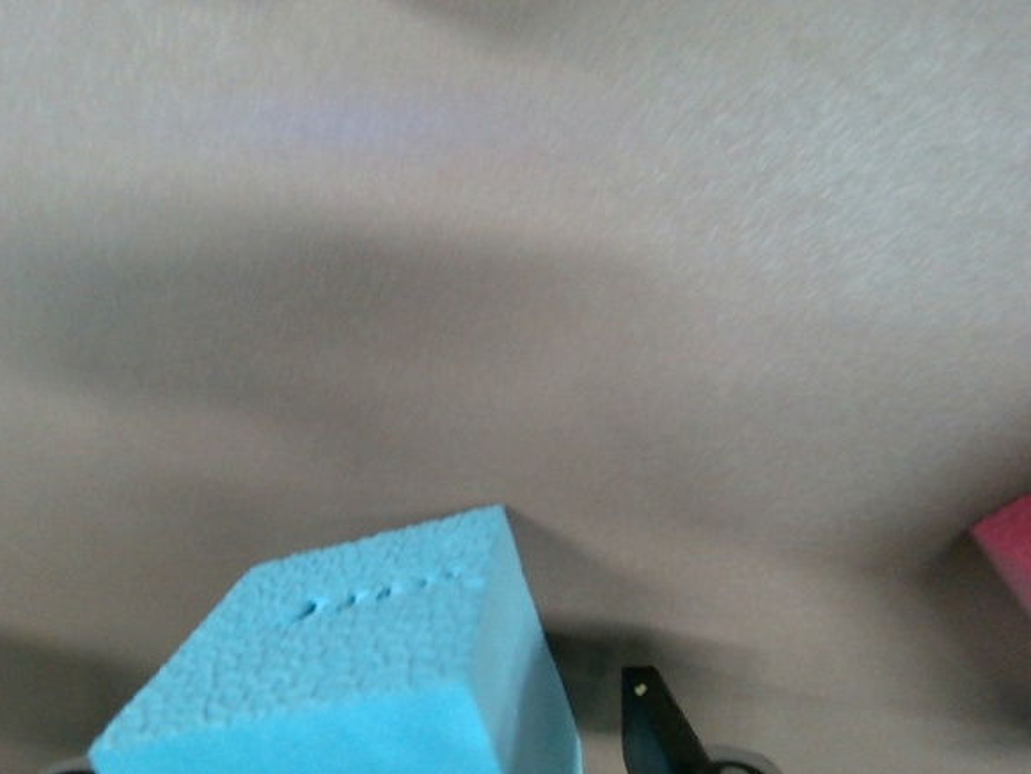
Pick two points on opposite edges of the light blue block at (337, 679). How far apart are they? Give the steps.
True size ≈ 7.7 cm
Edges: (151, 679), (558, 679)
Size in the image = 558 - 151 = 407 px
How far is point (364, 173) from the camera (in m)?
0.125
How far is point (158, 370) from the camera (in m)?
0.140
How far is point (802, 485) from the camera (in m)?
0.131
